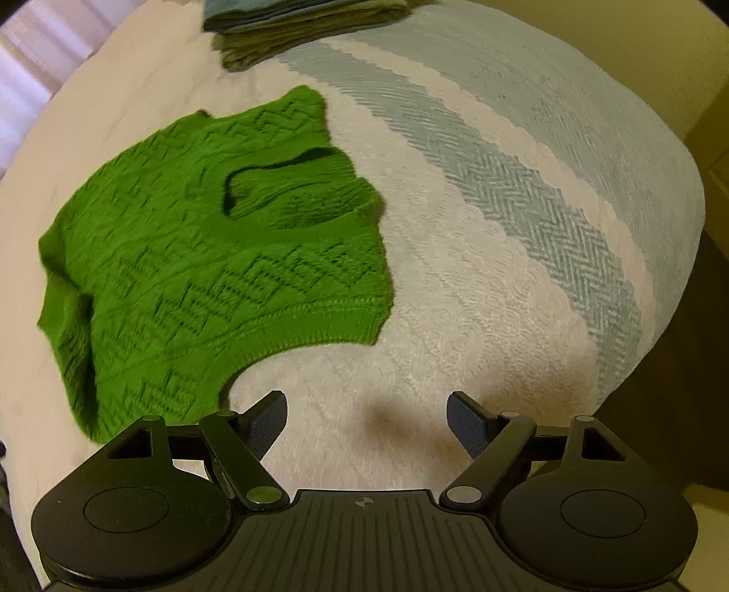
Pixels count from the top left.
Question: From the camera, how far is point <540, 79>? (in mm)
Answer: About 274 mm.

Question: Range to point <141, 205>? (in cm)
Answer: About 33.5 cm from the camera.

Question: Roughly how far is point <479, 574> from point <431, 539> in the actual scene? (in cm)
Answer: 1.1 cm or so.

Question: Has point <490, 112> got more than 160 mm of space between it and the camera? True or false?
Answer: True.

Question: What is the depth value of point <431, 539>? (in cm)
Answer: Roughly 4.8 cm.

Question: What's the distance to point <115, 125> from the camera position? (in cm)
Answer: Looks like 37.9 cm.

